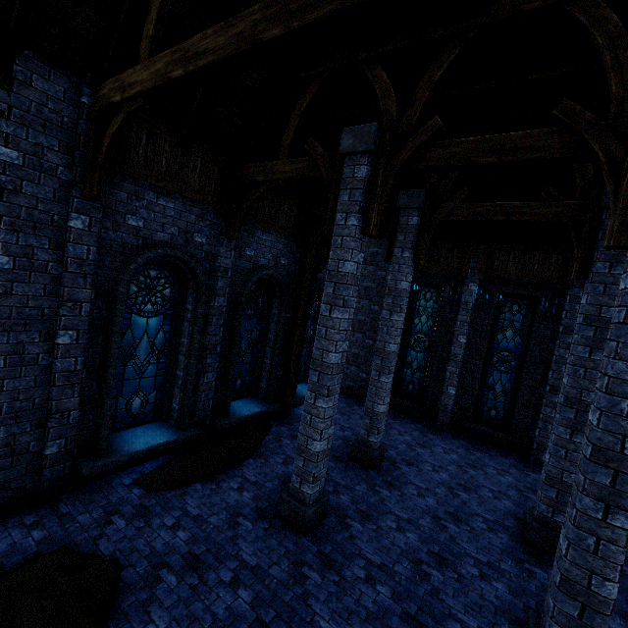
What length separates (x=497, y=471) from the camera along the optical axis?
9.33 metres

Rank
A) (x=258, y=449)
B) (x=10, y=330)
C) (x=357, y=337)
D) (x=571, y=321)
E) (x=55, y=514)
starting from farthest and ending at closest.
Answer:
(x=357, y=337), (x=571, y=321), (x=258, y=449), (x=55, y=514), (x=10, y=330)

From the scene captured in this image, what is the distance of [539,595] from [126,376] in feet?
28.2

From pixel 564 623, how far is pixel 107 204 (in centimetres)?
884

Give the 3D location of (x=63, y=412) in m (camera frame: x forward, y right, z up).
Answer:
(5.46, -4.36, -1.72)

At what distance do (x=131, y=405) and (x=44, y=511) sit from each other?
7.09 feet

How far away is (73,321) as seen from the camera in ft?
17.5

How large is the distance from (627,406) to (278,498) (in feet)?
19.5

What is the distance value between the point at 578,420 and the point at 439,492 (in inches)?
139

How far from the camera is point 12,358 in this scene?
4.83 metres

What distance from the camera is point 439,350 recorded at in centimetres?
1223

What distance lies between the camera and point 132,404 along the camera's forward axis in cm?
694

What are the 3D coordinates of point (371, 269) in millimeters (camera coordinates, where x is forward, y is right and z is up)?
(13672, 2499, 1944)

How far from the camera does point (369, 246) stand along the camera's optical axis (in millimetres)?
13758

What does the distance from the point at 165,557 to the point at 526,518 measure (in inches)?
275

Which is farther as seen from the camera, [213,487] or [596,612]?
[213,487]

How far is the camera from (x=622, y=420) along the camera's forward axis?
351 cm

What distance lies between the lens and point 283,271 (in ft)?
31.8

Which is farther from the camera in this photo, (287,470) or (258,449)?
(258,449)

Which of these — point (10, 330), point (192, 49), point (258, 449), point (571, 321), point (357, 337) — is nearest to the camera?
point (192, 49)

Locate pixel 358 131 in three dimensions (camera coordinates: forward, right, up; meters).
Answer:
(5.30, 0.75, 3.08)

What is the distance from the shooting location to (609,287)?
5.87 metres
